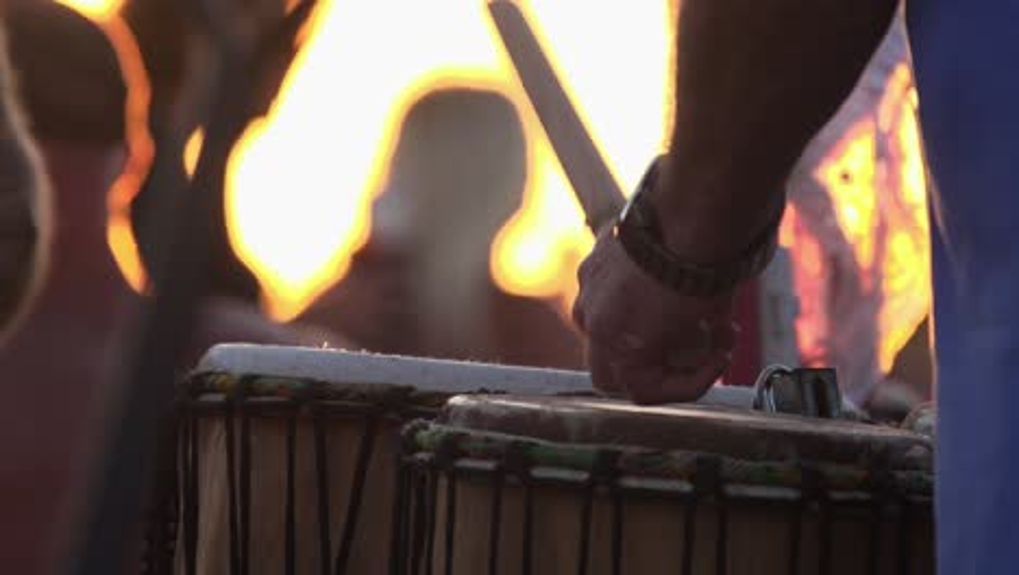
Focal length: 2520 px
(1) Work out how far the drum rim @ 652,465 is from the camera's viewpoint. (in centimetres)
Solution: About 145.6 centimetres.
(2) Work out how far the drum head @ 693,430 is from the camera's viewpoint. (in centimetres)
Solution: About 147.9 centimetres.
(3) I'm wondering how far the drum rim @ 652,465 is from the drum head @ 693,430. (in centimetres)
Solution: About 3.9 centimetres.
